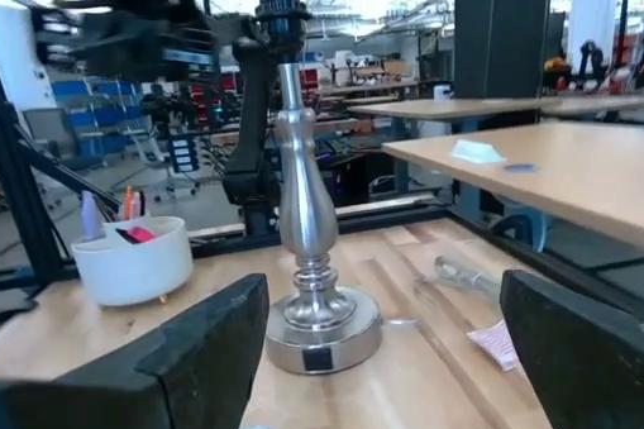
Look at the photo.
Query: Say whether I should move up or down, in my camera's view, to point at the silver stand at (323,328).
A: up B: down
Result: B
Query: Lateral shift needed to align the end effector with the silver stand?
A: left by 3.5 cm B: right by 3.5 cm
Result: A
Query: Would the gripper still be short of the silver stand after advancing 20 cm in the direction it points?
A: Yes B: No
Result: A
